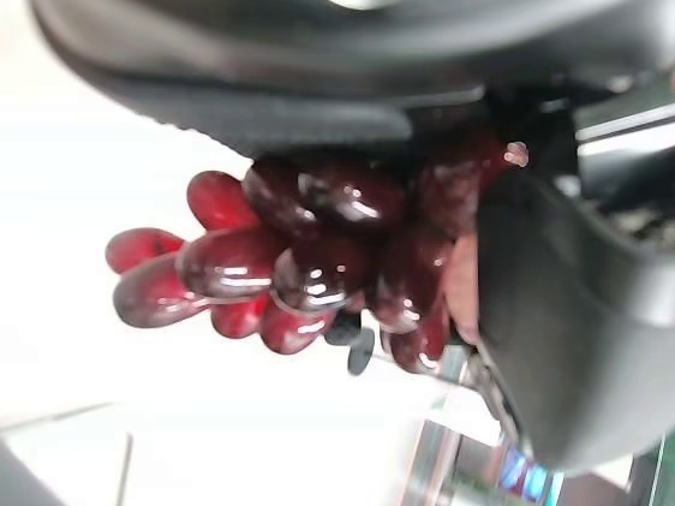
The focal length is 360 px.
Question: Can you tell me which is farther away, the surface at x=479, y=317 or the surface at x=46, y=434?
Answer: The surface at x=46, y=434

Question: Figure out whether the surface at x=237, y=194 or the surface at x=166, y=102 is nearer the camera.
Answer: The surface at x=166, y=102

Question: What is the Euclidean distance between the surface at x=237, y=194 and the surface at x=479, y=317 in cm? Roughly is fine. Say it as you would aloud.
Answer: Seven centimetres

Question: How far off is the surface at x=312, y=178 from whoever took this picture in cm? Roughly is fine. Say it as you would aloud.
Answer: Nine centimetres

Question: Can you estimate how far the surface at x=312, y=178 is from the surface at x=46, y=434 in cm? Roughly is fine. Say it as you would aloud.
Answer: Seventy-nine centimetres

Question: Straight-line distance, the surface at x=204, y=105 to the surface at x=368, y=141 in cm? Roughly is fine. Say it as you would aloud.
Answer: Three centimetres

